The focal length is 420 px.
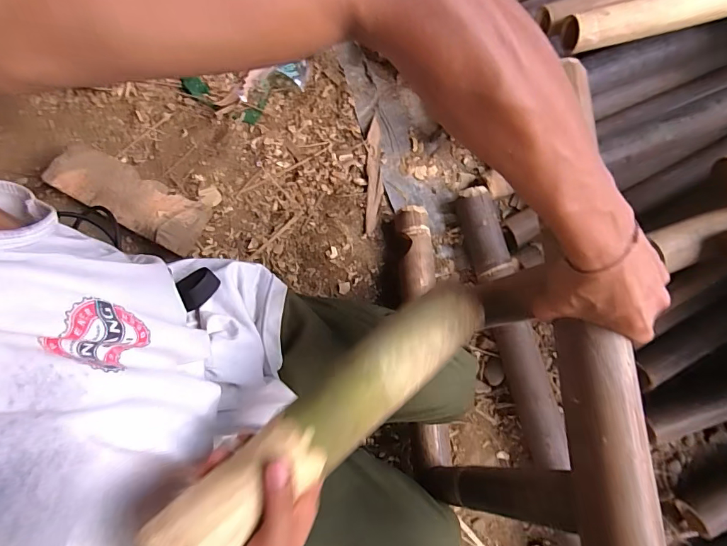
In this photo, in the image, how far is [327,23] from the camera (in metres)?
0.191

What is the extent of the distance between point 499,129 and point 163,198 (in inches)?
27.75

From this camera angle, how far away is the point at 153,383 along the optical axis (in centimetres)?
30.4

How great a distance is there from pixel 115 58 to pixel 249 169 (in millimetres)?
692

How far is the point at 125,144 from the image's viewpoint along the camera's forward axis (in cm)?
83.5

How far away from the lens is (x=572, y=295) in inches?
13.07

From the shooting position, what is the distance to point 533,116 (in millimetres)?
231

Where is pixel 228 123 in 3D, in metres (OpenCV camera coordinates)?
(-0.275, -0.303, 0.848)

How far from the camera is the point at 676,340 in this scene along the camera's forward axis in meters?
0.704

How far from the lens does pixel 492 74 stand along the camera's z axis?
213mm

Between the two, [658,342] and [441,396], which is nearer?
[441,396]

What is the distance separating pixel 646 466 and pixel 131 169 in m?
0.884

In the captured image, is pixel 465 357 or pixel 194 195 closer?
pixel 465 357

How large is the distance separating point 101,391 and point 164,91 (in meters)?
0.775

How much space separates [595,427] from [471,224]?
452mm

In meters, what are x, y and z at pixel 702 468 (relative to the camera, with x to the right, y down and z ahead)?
(0.581, 0.336, 0.716)

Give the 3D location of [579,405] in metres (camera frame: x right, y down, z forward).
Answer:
(0.184, 0.113, 0.356)

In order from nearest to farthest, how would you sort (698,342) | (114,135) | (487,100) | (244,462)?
(487,100), (244,462), (698,342), (114,135)

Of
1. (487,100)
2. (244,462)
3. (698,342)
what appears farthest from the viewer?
(698,342)

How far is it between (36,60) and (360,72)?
2.567 feet

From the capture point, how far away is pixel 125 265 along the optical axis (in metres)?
0.309

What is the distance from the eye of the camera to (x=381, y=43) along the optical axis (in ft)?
0.690

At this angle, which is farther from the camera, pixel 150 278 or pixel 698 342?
pixel 698 342
